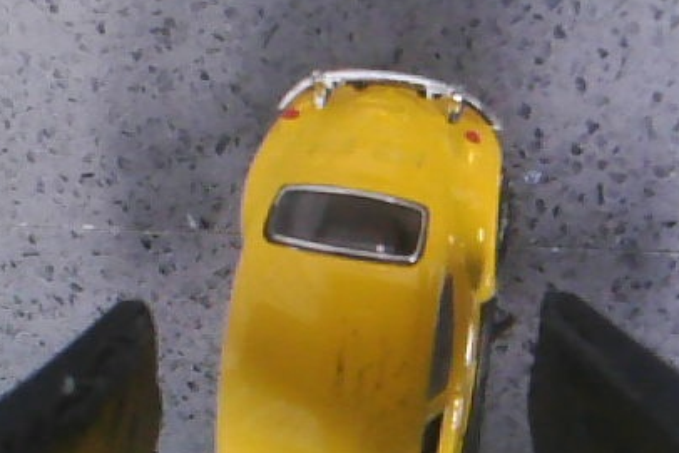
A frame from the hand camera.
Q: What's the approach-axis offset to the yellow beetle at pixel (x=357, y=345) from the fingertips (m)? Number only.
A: 0.009
